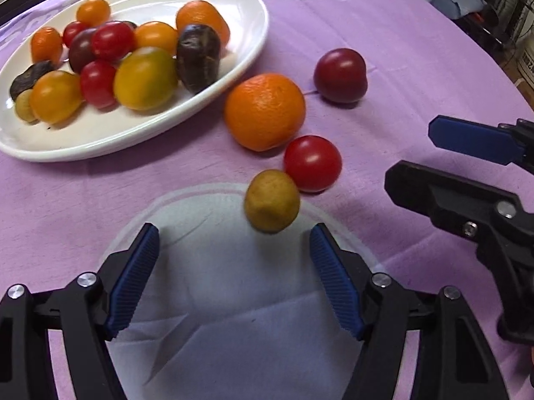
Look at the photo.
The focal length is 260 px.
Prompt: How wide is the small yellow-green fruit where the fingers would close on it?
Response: 2.6 cm

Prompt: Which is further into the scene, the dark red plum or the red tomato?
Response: the dark red plum

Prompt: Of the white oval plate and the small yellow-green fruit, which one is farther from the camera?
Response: the white oval plate

